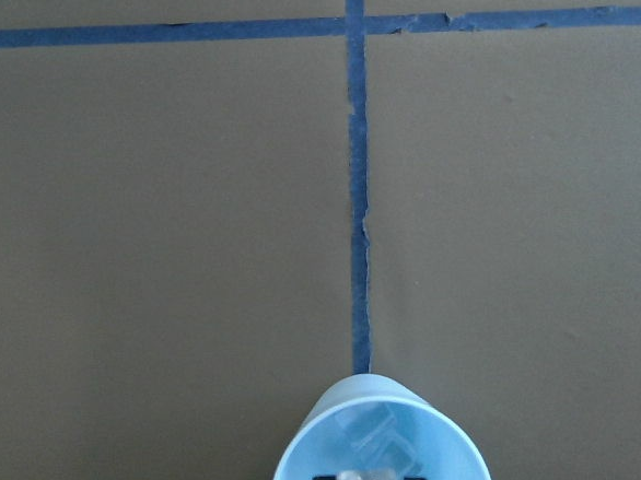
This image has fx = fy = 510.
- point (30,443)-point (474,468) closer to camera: point (474,468)
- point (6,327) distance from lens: 26.5 cm
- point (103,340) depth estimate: 26.3 cm
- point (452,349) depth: 25.7 cm
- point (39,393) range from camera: 26.3 cm
